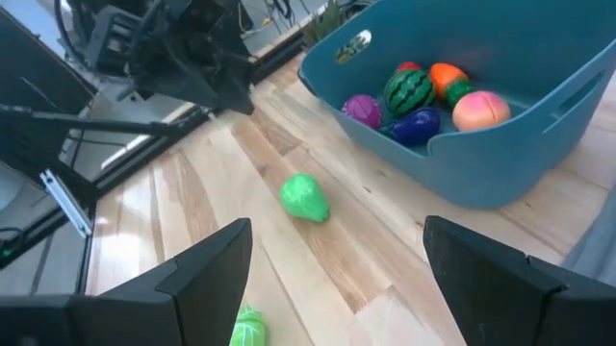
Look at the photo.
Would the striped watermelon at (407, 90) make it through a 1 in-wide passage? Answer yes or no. no
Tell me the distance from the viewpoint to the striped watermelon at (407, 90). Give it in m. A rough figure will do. 0.37 m
